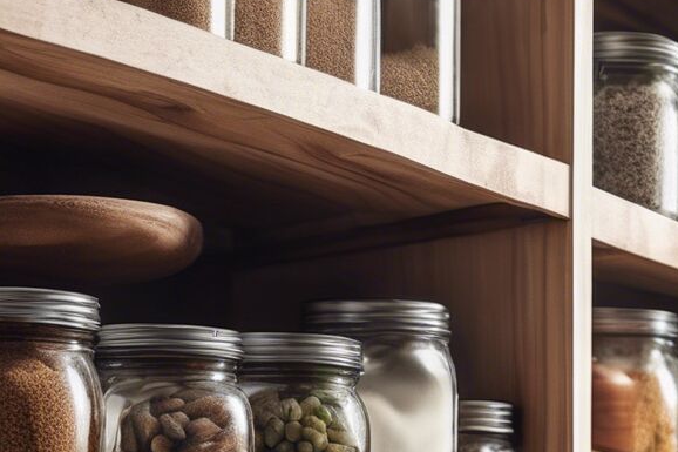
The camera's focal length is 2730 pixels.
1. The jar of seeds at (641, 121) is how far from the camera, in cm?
185.4 centimeters.
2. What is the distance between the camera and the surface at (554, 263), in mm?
I'd estimate 1691 millimeters.
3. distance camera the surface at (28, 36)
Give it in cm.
Close to 131.2 centimeters.
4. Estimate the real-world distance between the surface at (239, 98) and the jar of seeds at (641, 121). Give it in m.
That's roughly 0.486 meters.
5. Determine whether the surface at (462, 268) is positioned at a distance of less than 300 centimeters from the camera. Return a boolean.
True
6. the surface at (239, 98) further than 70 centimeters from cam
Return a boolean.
True
